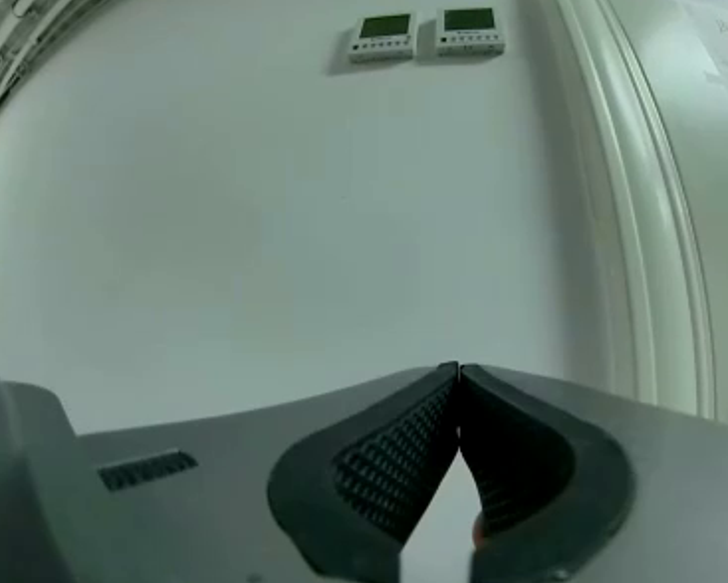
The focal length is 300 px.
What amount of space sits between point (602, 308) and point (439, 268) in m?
0.150

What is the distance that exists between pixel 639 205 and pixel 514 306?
0.528 ft

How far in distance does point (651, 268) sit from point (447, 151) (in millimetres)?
232

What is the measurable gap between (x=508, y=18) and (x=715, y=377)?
0.504 metres

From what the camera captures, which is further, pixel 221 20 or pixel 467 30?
pixel 221 20

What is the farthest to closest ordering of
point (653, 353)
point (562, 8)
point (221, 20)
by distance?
point (221, 20)
point (562, 8)
point (653, 353)

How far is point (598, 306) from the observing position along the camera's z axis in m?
0.211

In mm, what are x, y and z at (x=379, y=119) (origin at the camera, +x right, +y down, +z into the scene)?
(9, -186, 297)

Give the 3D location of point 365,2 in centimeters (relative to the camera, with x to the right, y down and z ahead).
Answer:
(-2.9, -43.3, 33.6)

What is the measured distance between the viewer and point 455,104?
27.1 centimetres

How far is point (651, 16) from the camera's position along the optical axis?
18.6cm

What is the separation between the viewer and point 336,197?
0.984 feet

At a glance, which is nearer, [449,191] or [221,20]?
[449,191]

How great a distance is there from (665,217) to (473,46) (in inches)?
11.70

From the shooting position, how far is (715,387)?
0.546 feet

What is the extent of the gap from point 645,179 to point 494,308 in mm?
206

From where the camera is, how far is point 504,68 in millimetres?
257

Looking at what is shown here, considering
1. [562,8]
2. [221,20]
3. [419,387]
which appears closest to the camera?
[419,387]

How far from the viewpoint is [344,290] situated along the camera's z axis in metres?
0.286

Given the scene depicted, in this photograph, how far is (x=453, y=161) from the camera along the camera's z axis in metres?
0.265

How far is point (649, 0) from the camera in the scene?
185 mm

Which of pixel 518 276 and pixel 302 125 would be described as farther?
pixel 302 125

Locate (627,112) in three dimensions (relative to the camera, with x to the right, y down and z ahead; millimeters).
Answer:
(279, -185, 199)
